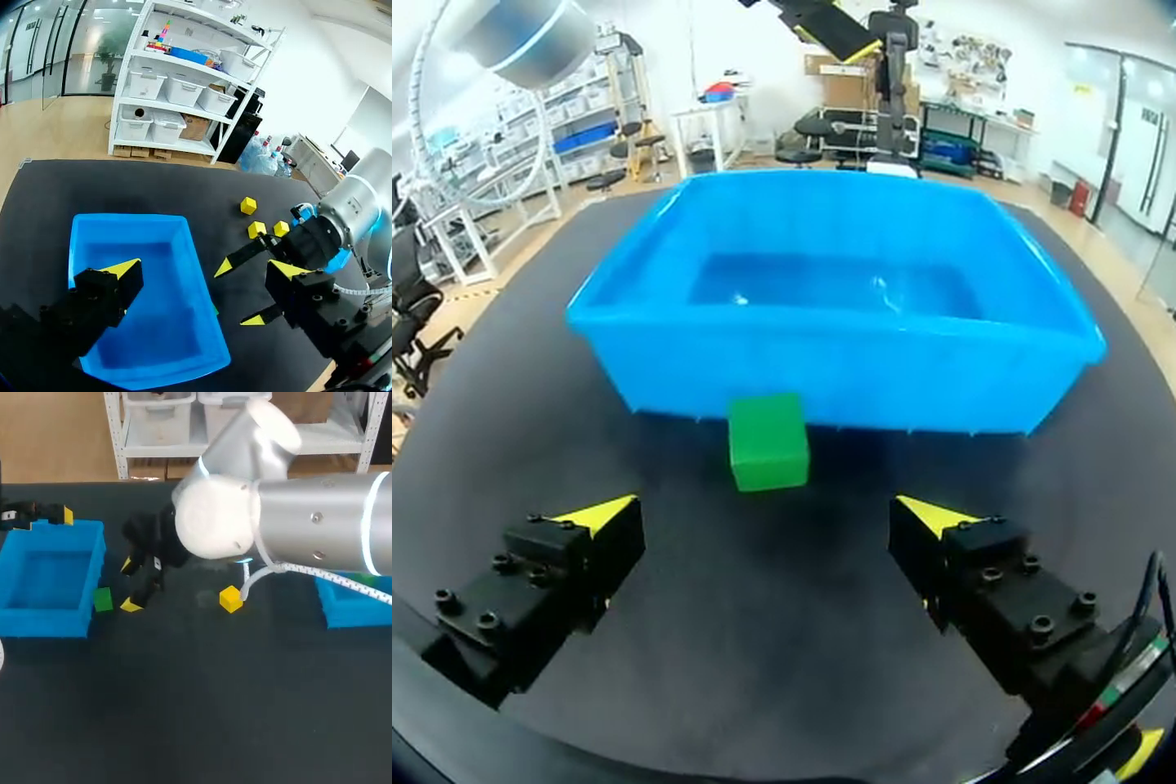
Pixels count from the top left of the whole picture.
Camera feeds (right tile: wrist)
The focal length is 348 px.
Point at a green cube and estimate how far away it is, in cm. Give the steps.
Position in the image: (765, 439)
Edge pixels: (762, 397), (773, 488)
Span in the image = √((773 - 762)² + (488 - 397)²) = 92 px
True span ≈ 3.8 cm
Distance from the camera = focal length × true span / span in the image = 348 × 3.8 / 92 = 14.4 cm
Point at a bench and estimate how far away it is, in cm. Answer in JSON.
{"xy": [771, 657], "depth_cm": 9.8}
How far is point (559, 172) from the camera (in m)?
2.610
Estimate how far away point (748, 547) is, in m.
0.127
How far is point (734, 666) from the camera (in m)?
0.095
